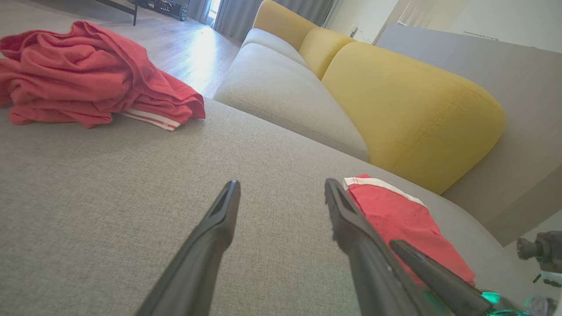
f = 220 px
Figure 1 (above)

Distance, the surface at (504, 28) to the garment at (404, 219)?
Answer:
Roughly 1531 mm
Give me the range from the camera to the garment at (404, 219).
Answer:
Roughly 269 mm
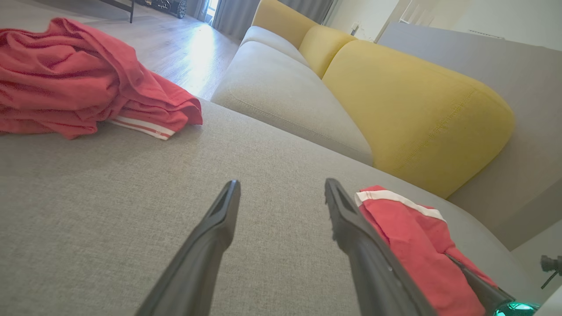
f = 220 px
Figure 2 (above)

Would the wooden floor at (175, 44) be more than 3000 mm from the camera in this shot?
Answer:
No
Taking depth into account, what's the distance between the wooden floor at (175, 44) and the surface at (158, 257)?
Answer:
Roughly 2096 mm
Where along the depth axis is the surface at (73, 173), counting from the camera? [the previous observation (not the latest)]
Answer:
Roughly 185 mm
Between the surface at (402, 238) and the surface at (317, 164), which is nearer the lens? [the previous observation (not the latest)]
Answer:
The surface at (402, 238)
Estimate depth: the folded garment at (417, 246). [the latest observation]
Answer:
Roughly 227 mm
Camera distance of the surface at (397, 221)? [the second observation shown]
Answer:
Roughly 252 mm
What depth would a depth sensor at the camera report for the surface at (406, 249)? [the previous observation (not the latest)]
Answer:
Roughly 218 mm
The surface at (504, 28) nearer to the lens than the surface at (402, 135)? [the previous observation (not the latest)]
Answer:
No
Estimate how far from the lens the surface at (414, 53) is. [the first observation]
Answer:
Roughly 1252 mm
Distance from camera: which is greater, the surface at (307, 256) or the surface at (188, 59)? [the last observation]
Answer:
The surface at (188, 59)
